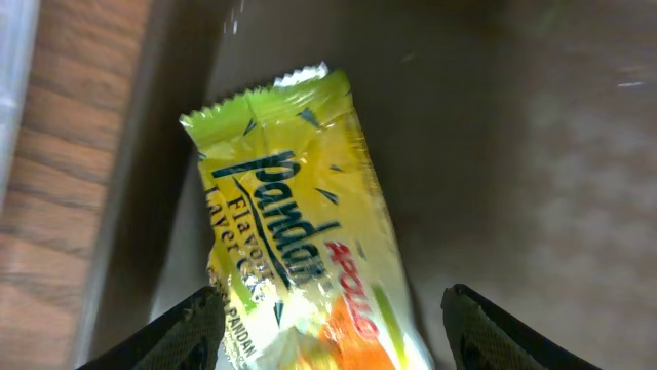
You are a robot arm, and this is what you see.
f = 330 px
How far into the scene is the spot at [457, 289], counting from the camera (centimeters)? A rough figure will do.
Roughly 9 centimeters
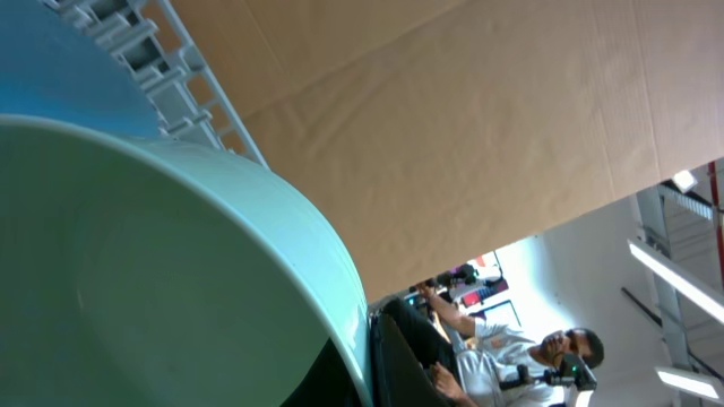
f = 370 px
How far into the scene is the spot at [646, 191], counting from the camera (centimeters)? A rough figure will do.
Roughly 330 centimeters
